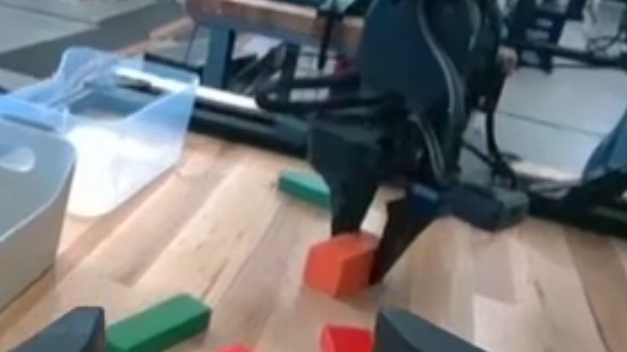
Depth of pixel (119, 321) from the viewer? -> 0.431 metres, roughly.
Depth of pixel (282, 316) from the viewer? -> 0.479 metres, roughly.
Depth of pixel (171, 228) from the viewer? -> 0.565 metres, roughly.
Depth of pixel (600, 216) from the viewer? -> 0.748 metres, roughly.
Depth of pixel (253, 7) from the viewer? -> 1.707 metres, roughly.
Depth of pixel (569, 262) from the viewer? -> 0.668 metres, roughly.
